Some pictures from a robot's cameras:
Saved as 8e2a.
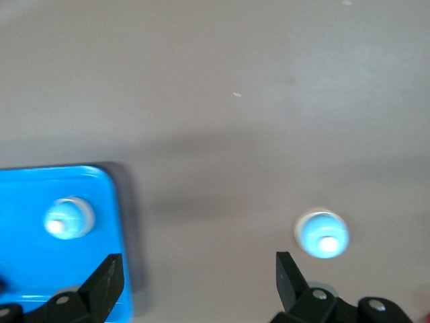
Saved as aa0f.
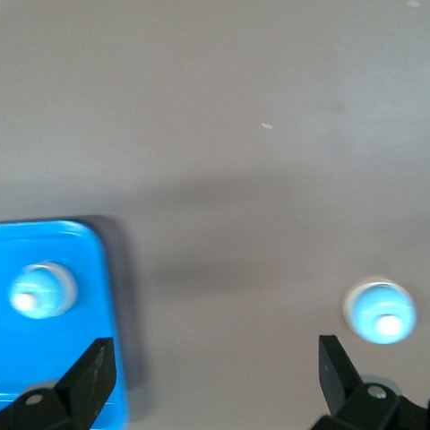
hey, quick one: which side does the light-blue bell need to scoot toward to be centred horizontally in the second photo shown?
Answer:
Left.
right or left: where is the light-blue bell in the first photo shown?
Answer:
Right.
